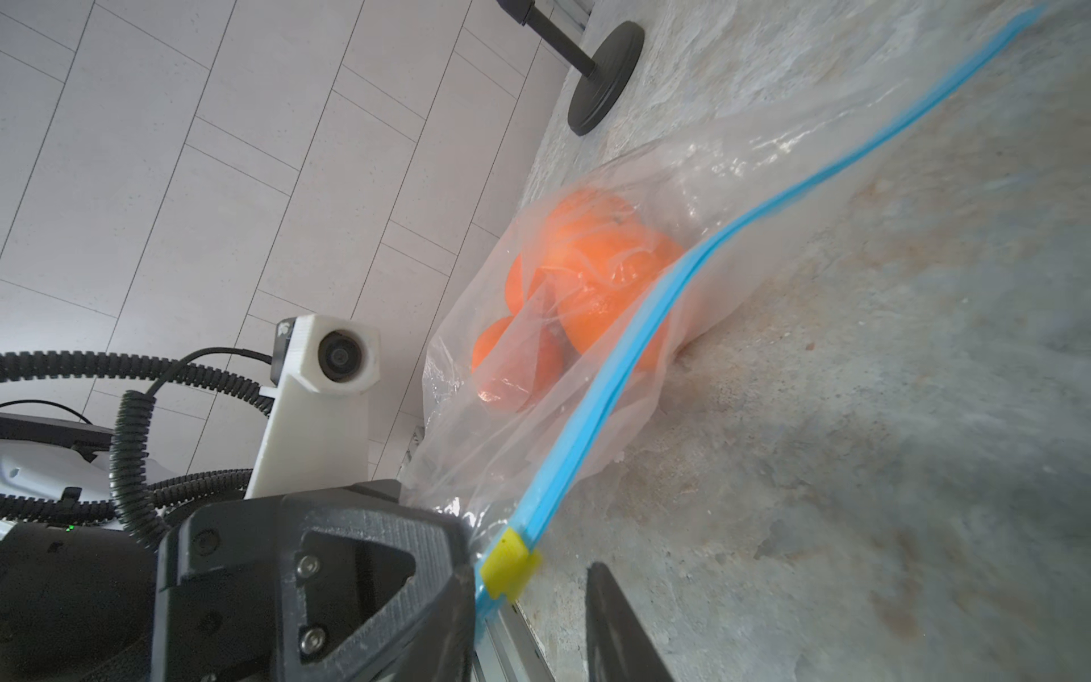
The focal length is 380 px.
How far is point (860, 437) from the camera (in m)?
0.146
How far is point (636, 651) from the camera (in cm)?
6.6
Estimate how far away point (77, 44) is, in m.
0.467
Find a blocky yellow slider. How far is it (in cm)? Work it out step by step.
Position in the image: (509, 566)
Edge pixels: (489, 555), (528, 581)
Size in the image = sqrt((528 - 489)^2 + (581 - 555)^2) = 47 px
True size: about 1.1 cm
Depth = focal length * true size / size in the image = 380 * 1.1 / 47 = 8.9 cm
